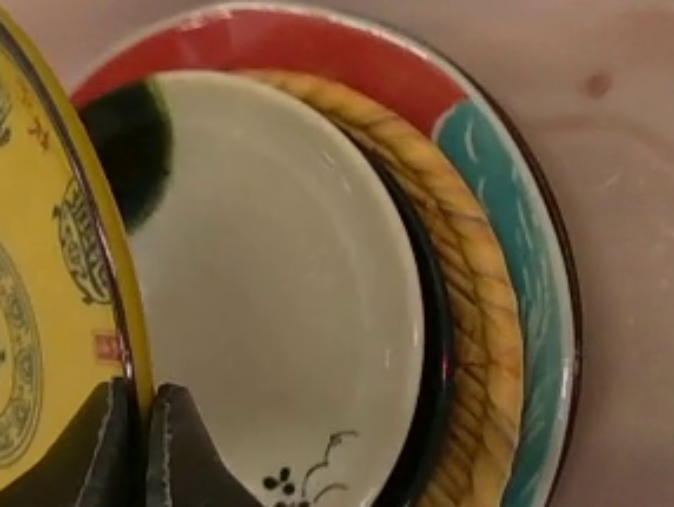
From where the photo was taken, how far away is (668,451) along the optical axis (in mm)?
254

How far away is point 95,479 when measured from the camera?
9.7 cm

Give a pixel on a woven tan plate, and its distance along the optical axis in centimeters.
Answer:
[477,314], 23.5 centimeters

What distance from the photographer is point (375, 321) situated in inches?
9.50

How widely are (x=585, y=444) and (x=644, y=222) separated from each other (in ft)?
0.203

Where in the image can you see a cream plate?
(291, 295)

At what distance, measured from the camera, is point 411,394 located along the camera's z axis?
0.765 ft

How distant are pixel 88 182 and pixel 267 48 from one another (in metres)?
0.143

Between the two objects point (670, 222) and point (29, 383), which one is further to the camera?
point (670, 222)

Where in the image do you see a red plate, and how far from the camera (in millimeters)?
(229, 31), 289 millimeters

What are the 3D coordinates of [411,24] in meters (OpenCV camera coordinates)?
(0.022, -0.072, 0.304)

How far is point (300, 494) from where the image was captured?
24.4 cm

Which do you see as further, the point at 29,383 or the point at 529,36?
the point at 529,36

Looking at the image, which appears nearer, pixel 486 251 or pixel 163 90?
pixel 486 251

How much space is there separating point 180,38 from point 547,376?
6.08 inches

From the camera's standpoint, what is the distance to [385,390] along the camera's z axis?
0.237 m

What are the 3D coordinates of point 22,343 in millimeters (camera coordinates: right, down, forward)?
(-64, 18, 180)

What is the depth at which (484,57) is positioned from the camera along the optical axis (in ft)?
0.955

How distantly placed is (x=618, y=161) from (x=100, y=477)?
20.5 centimetres

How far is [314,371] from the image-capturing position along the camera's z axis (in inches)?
9.80
